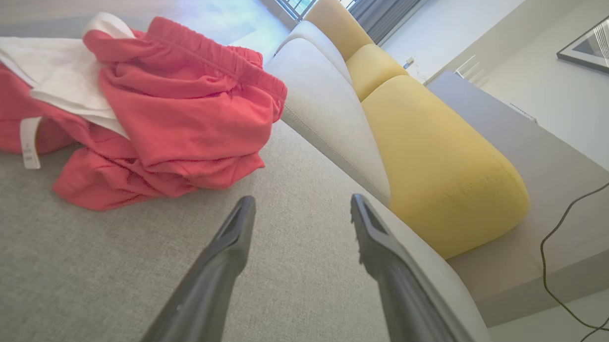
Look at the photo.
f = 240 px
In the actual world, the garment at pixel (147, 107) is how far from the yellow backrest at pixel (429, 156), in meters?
That's roughly 0.929 m.
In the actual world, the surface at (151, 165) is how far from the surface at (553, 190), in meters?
That's roughly 1.137 m.
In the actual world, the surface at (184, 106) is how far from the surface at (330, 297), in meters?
That's roughly 0.233 m.
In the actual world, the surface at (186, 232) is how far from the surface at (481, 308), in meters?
That's roughly 1.013 m.
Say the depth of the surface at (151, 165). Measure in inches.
The depth is 6.1 in.
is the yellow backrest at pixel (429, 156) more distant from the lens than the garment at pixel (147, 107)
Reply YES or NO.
YES.
